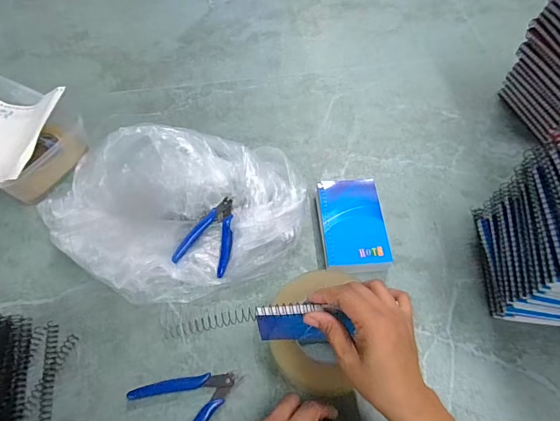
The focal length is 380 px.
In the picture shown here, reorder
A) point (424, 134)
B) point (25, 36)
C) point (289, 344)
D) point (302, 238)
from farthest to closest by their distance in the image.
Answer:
point (25, 36), point (424, 134), point (302, 238), point (289, 344)

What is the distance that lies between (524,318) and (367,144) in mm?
325

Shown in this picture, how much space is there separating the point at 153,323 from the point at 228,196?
0.642 ft

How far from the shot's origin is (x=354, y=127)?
645mm

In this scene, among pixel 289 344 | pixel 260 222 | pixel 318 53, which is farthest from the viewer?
pixel 318 53

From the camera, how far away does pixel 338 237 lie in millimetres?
504

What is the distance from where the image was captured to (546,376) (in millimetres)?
436

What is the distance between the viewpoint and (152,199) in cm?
51.9

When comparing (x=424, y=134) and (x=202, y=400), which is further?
(x=424, y=134)

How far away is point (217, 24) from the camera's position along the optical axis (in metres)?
0.82

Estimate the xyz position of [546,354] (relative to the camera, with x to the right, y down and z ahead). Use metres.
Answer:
(0.309, 0.167, 0.446)

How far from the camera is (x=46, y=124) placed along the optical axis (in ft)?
1.81

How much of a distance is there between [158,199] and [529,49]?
1.978 feet

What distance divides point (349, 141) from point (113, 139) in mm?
354

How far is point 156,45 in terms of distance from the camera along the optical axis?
31.16 inches

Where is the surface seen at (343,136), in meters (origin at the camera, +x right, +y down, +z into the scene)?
(0.104, -0.122, 0.637)

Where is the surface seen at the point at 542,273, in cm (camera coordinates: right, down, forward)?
(26.4, 6.3, 38.6)

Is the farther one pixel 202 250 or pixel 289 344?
pixel 202 250

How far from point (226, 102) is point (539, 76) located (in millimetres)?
504

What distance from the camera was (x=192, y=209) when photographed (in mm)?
530

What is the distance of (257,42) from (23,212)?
0.53 metres

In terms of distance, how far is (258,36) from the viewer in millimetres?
795

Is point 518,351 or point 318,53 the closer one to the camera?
point 518,351
